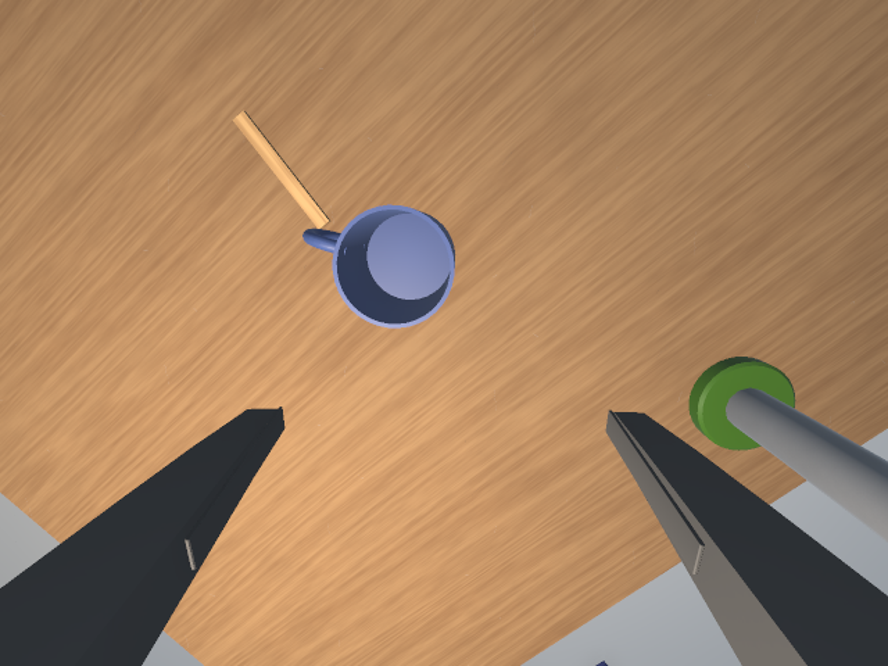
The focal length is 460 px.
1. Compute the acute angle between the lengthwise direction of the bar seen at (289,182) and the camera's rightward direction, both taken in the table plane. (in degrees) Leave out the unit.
53
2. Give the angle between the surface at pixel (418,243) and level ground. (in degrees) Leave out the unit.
0
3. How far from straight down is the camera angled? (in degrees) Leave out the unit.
13
